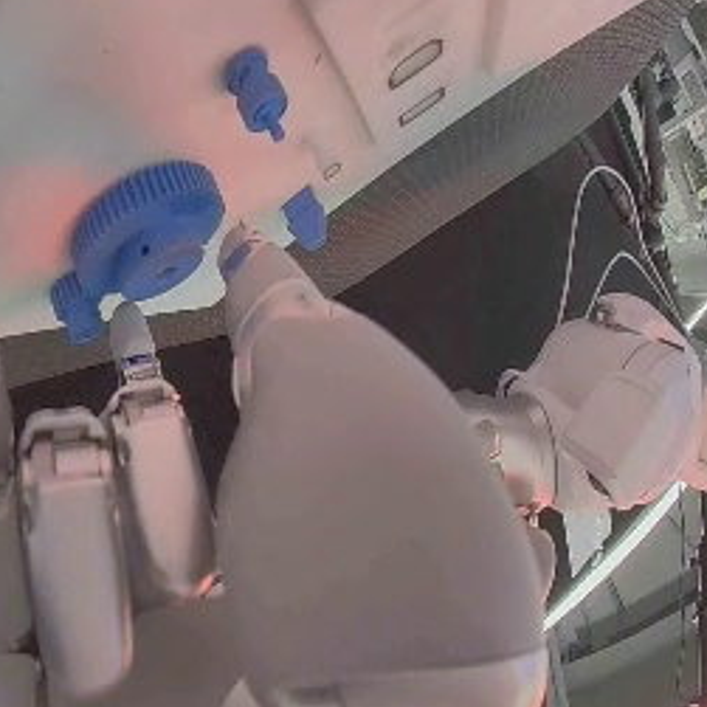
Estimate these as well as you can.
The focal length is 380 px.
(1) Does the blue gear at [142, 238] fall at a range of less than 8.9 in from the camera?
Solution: Yes.
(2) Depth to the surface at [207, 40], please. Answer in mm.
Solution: Roughly 80 mm.
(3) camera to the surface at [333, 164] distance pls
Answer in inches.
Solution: Roughly 6.0 in.
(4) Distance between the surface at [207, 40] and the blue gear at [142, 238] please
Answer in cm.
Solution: Roughly 5.8 cm.
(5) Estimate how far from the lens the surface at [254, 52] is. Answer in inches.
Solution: Roughly 3.7 in.
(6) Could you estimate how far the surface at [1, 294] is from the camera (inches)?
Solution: Roughly 4.0 in.
